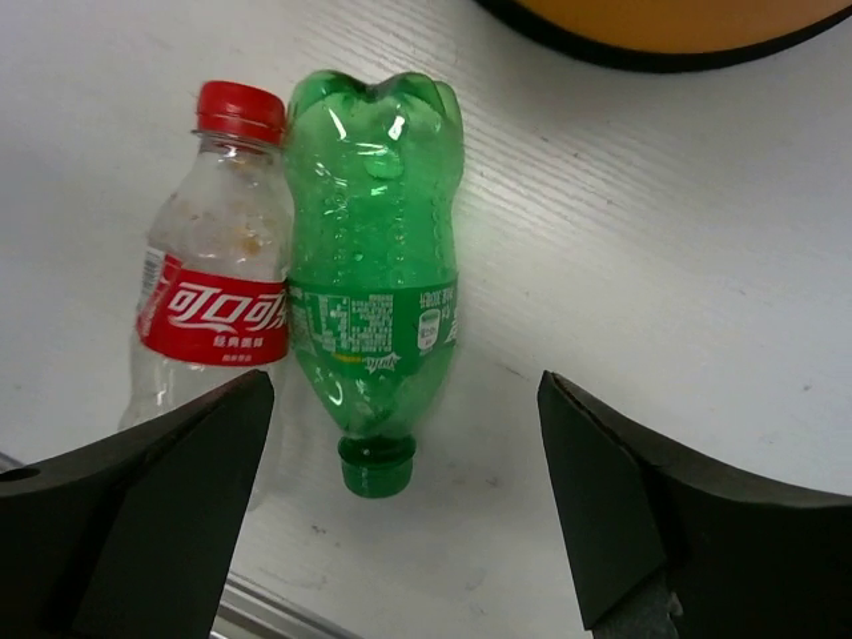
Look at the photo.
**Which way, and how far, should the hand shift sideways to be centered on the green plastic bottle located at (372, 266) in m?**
Left by 0.011 metres

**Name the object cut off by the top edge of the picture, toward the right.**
A rounded orange object with a black rim

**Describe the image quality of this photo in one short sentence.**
The photo is slightly soft and grainy, with darker corners and uneven light on the surface.

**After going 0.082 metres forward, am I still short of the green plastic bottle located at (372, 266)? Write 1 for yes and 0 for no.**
0

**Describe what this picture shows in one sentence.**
Two plastic drink bottles, a clear one with a red cap and label and a green one lying cap-down in the frame, are side by side on a pale surface, with dark gripper fingers at the lower corners and part of an orange object at the top.

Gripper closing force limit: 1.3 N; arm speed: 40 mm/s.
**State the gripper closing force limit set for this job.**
1.3 N

